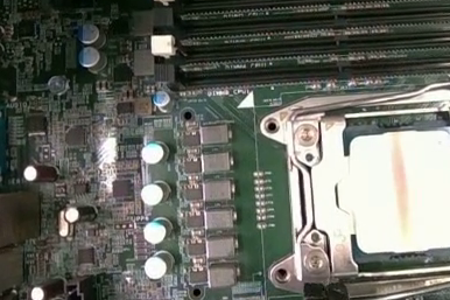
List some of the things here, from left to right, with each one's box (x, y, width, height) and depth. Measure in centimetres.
silver cylindrical capacitor: [22, 165, 37, 18], 16.3 cm
silver cylindrical capacitor: [64, 205, 33, 19], 16.1 cm
silver cylindrical capacitor: [77, 23, 29, 26], 17.3 cm
silver cylindrical capacitor: [78, 47, 29, 27], 17.2 cm
silver cylindrical capacitor: [141, 181, 30, 26], 16.6 cm
silver cylindrical capacitor: [141, 141, 28, 24], 16.8 cm
silver cylindrical capacitor: [143, 217, 30, 28], 16.5 cm
silver cylindrical capacitor: [145, 251, 30, 29], 16.4 cm
silver cylindrical capacitor: [152, 90, 19, 21], 17.1 cm

